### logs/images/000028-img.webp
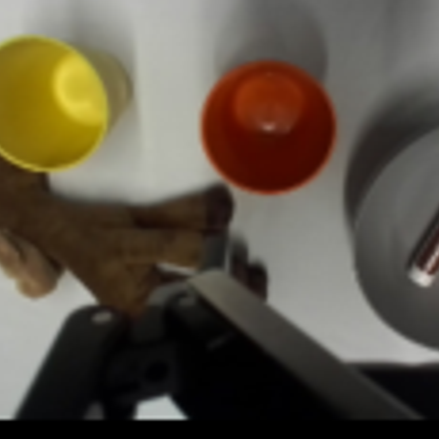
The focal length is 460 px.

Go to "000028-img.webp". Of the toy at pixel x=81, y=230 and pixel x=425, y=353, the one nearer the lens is the toy at pixel x=81, y=230.
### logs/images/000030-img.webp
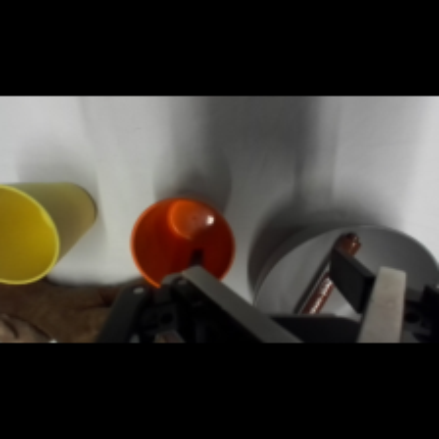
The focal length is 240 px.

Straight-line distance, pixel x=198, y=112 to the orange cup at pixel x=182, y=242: 0.13 m.
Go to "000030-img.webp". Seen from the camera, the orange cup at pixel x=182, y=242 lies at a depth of 0.25 m.
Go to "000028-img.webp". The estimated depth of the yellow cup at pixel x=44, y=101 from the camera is 0.33 m.
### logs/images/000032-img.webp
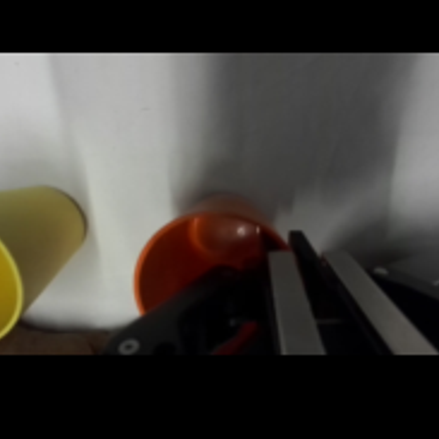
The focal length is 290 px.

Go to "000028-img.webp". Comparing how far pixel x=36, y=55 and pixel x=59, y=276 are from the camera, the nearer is pixel x=36, y=55.
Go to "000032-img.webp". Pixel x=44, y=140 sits 0.20 m from the camera.
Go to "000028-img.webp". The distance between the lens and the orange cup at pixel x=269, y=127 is 0.33 m.
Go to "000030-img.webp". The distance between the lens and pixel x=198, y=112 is 0.22 m.
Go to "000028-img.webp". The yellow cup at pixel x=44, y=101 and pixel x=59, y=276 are 0.13 m apart.
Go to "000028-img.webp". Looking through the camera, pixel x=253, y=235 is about 0.37 m away.
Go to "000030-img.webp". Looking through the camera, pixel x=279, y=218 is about 0.25 m away.
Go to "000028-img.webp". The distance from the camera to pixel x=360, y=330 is 0.39 m.
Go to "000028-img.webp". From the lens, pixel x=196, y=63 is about 0.33 m away.
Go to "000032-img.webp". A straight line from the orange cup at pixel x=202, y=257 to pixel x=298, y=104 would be 0.12 m long.
